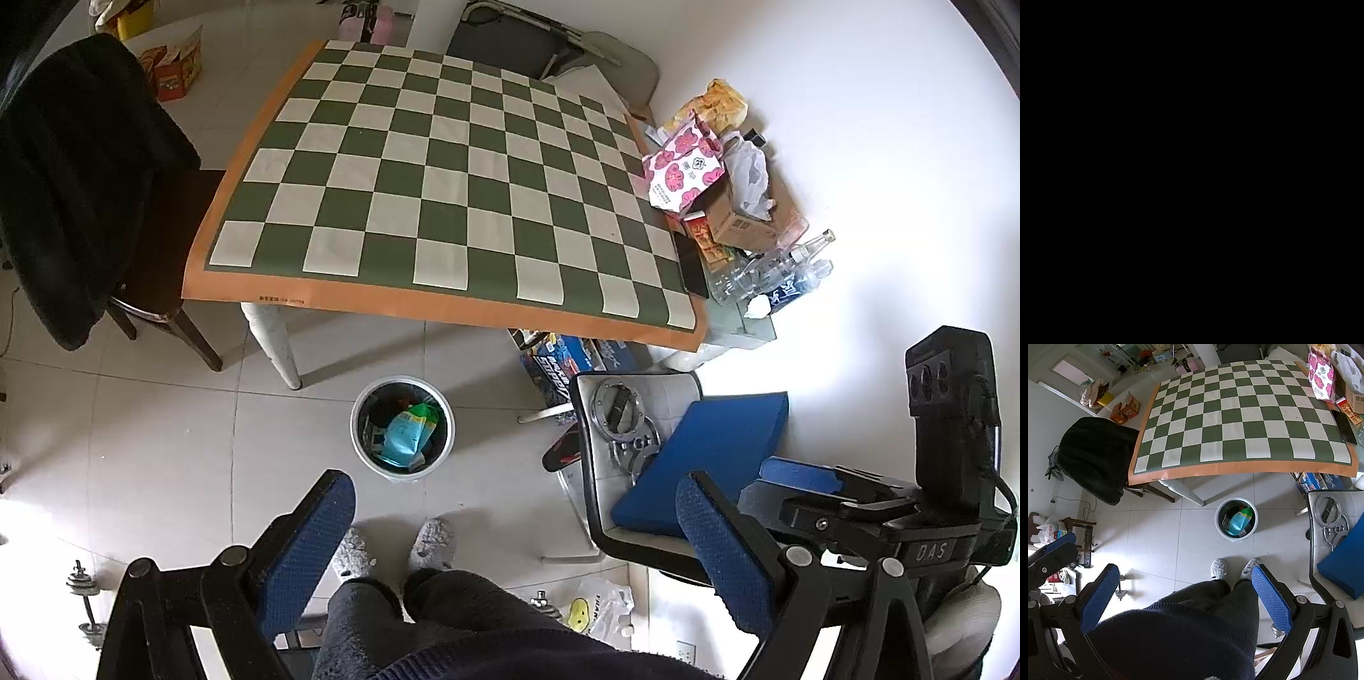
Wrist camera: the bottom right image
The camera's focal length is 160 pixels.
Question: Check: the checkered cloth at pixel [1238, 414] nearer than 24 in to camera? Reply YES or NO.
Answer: YES

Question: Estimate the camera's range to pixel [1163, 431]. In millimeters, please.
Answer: Along the camera's viewing axis, pixel [1163, 431] is 587 mm out.

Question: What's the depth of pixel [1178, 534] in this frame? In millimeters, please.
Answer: The range from the camera to pixel [1178, 534] is 1249 mm.

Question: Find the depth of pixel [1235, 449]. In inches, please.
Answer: Pixel [1235, 449] lies at roughly 17.7 in from the camera.

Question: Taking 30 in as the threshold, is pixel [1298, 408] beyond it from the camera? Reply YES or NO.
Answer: NO

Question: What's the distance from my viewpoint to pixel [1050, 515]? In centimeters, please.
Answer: Pixel [1050, 515] lies at roughly 137.2 cm from the camera.

